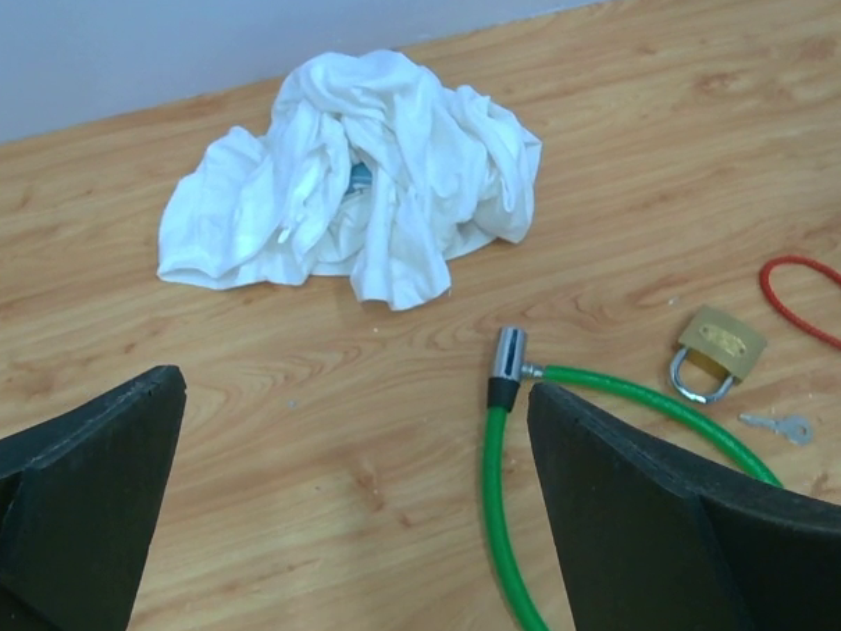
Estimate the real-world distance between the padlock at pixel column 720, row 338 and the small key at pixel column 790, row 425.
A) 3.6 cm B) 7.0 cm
B)
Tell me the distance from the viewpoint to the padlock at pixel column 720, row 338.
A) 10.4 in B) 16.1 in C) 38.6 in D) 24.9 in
B)
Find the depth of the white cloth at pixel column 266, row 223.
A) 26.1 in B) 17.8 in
B)
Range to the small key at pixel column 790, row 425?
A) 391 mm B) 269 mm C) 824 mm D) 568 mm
A)
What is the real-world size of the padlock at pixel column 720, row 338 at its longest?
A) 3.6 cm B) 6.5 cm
B)
